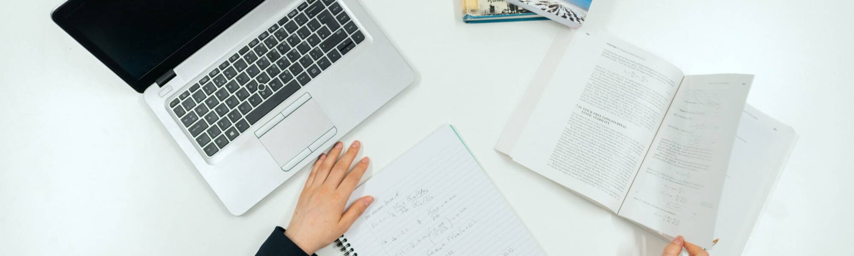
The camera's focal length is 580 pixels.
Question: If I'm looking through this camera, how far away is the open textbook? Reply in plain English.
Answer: Maybe 86 centimeters.

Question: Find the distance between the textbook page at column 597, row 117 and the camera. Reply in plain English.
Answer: About 86 centimeters.

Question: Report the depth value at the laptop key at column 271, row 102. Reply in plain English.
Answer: That's 82 centimeters.

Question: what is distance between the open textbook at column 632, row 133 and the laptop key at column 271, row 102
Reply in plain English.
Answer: About 52 centimeters.

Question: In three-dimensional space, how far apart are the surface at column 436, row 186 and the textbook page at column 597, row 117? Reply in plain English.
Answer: They're about 26 centimeters apart.

